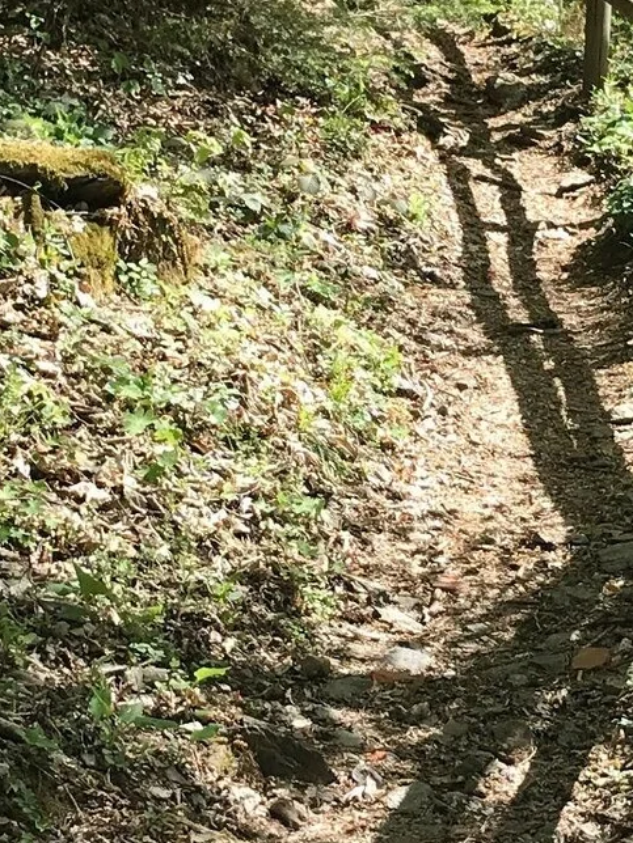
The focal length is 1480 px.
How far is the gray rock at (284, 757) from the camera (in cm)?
565.2
